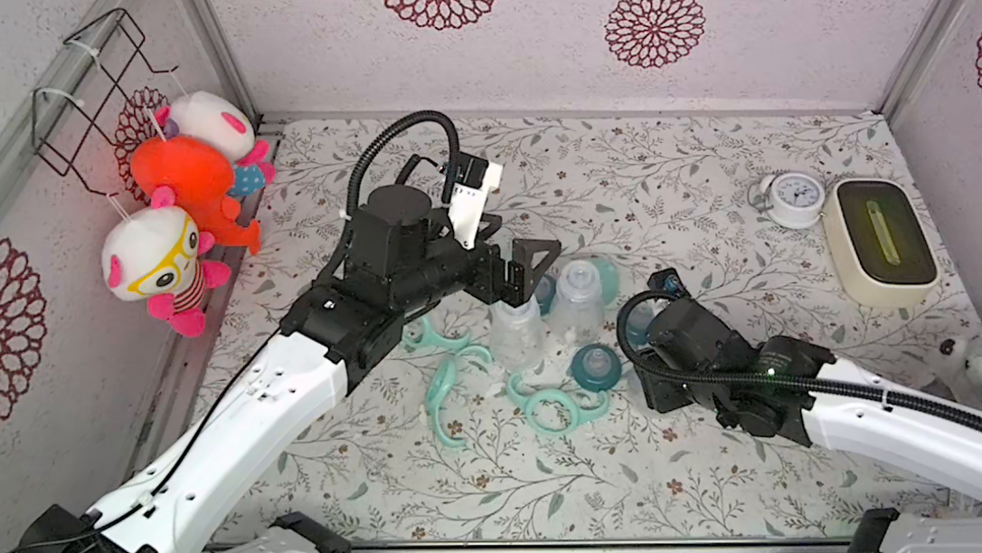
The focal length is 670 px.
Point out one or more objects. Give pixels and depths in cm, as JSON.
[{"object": "black wire basket", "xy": [100, 69], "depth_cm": 80.6}, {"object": "white plush red striped outfit", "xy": [155, 252], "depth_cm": 81.9}, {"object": "orange plush toy", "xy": [188, 167], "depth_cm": 89.1}, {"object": "white plush blue polka-dot outfit", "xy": [216, 119], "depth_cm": 95.2}]
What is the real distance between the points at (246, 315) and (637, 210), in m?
0.62
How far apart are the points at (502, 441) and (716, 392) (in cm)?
34.6
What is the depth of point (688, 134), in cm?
121.8
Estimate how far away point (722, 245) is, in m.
1.06
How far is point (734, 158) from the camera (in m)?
1.18
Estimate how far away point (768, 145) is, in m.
1.20
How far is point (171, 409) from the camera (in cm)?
91.5
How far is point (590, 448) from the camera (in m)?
0.86
